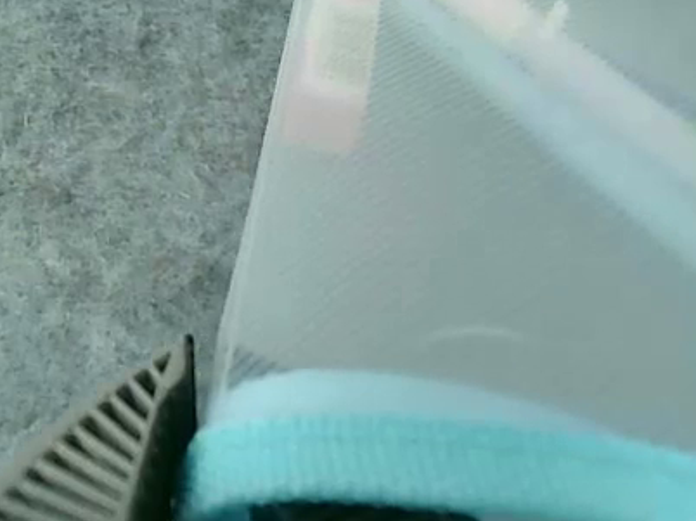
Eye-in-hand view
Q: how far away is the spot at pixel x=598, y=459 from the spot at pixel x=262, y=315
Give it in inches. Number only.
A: 3.1
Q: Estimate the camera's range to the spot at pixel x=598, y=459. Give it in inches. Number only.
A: 3.6
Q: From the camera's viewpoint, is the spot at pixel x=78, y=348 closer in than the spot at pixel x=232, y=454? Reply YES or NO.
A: NO
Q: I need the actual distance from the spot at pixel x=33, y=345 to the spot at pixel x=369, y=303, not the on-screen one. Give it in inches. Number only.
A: 3.4
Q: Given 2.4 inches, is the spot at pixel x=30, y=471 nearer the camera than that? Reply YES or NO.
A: NO
